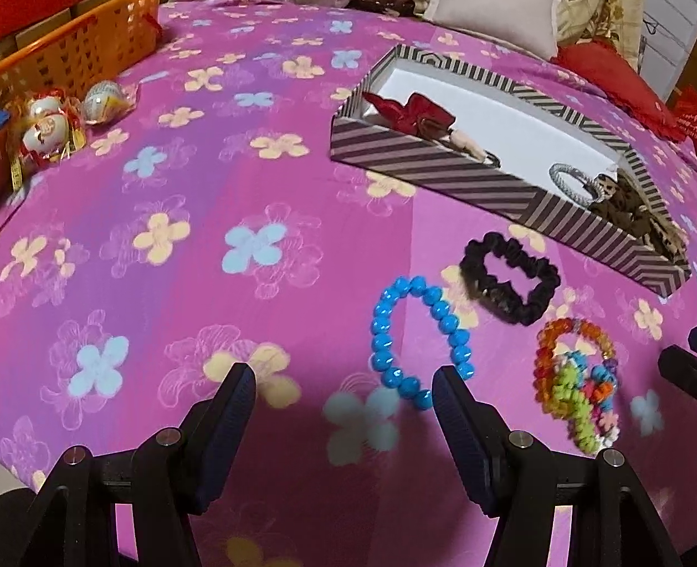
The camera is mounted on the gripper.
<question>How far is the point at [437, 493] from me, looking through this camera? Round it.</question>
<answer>around 0.13 m</answer>
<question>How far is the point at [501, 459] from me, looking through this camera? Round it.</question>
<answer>around 0.07 m</answer>
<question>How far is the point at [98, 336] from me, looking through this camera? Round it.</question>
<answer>around 0.15 m</answer>
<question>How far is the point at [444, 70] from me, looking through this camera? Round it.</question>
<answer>around 0.34 m</answer>
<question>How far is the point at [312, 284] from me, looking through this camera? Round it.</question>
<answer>around 0.18 m</answer>
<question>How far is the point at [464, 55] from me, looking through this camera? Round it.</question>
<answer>around 0.41 m</answer>
